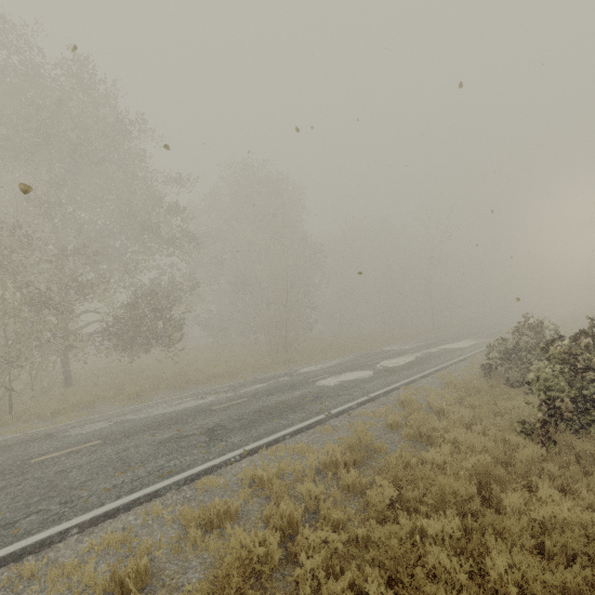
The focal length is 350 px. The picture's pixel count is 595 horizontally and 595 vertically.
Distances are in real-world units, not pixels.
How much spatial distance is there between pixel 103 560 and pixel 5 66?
61.9 feet

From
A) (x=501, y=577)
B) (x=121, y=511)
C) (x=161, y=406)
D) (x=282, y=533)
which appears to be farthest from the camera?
(x=161, y=406)

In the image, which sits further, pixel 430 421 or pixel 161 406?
pixel 161 406

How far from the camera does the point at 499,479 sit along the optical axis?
6.12m

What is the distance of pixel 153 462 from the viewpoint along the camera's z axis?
8174 millimetres

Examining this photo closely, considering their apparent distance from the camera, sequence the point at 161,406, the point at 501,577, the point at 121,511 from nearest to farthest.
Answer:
1. the point at 501,577
2. the point at 121,511
3. the point at 161,406

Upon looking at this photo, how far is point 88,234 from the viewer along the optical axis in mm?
21530

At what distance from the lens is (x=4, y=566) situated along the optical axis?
5.27m

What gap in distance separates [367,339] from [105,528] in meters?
29.2

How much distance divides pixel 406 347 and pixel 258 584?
2251 centimetres

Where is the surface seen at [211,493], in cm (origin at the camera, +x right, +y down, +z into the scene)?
(-169, 391, 695)

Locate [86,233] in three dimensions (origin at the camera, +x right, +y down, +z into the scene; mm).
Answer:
(-11742, -3565, 19972)

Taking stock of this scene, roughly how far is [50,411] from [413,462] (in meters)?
13.9

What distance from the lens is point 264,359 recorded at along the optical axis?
22.9 metres

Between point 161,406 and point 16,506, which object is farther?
point 161,406

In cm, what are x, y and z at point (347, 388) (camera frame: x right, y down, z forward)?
(208, 373, 1395)

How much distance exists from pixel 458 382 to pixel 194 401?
10.4 metres

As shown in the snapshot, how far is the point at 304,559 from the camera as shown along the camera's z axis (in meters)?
4.34

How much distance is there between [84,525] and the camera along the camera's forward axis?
6.06 m

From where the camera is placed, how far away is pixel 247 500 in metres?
6.60

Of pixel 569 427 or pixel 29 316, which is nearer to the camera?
pixel 569 427
